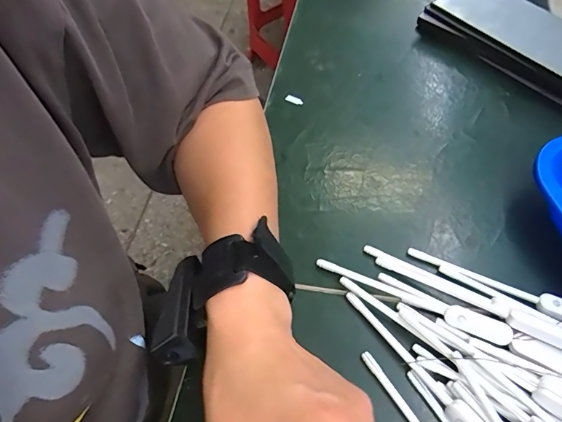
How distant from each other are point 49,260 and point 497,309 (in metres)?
0.276

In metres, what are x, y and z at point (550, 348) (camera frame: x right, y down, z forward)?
(0.179, 0.091, 0.245)

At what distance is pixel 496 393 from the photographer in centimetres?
23.6

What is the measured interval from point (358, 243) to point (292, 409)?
17.2cm

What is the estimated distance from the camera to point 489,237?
0.312 meters

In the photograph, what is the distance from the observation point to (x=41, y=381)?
228 millimetres

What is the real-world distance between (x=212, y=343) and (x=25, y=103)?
0.473 feet

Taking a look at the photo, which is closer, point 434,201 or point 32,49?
point 32,49

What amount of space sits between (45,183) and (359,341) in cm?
21.5

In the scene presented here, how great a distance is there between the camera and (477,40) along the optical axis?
424 millimetres

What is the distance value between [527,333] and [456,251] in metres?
0.079

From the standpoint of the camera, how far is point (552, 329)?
24.5cm

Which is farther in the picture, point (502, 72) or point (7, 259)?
point (502, 72)

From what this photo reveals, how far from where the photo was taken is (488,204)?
0.331 meters

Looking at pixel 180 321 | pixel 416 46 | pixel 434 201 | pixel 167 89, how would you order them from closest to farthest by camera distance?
pixel 180 321 < pixel 167 89 < pixel 434 201 < pixel 416 46

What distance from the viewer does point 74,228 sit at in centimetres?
24.2

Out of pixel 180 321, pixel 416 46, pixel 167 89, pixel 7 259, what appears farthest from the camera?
pixel 416 46

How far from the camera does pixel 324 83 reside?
0.430 meters

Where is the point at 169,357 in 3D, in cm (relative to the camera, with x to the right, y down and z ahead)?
(-6.7, 9.0, 25.4)

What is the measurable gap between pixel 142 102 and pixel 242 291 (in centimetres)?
14.4

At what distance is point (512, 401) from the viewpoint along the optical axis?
0.231 metres

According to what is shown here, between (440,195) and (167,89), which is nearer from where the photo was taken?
(167,89)

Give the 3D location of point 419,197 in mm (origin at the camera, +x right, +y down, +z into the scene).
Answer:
(117, -11, 334)
